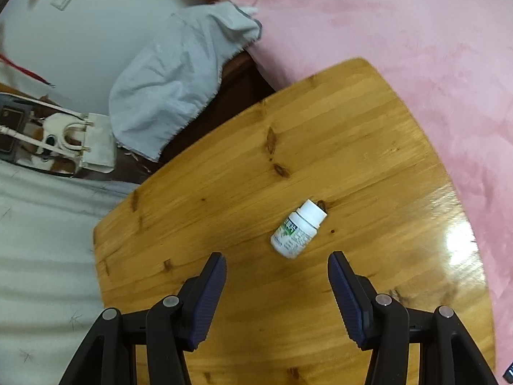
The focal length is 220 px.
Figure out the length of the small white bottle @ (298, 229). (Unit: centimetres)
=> I'd put the small white bottle @ (298, 229) at 5.7 centimetres.
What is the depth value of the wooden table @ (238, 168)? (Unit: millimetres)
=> It's roughly 271 millimetres from the lens.
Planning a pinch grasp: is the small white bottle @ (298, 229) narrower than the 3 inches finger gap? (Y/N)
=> Y.
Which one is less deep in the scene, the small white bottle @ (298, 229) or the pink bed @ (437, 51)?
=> I'd say the small white bottle.
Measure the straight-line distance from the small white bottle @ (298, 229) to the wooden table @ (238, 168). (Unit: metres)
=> Somewhere around 0.118 metres.
